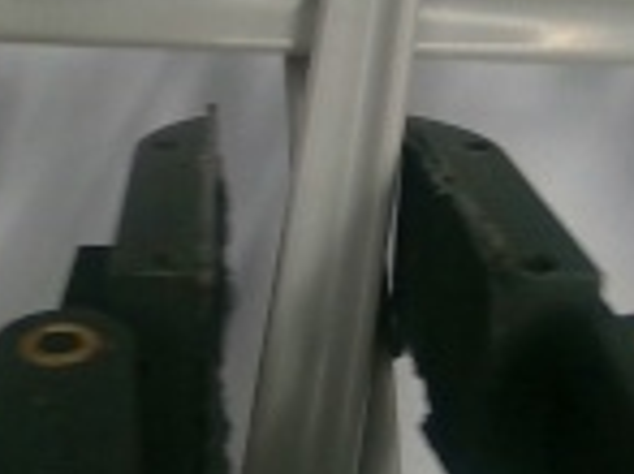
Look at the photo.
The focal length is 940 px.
Question: Of the two, point (420, 191) and point (601, 19), which is closest to the camera?
Answer: point (420, 191)

Question: distance from camera to the long crossbar seen at (178, 6)?
Answer: roughly 104 millimeters

Question: I want to know how far point (75, 333) is from the long crossbar seen at (178, 6).
Answer: roughly 47 millimeters

Question: Estimate how far from the lens point (200, 290) is.
Answer: roughly 75 millimeters

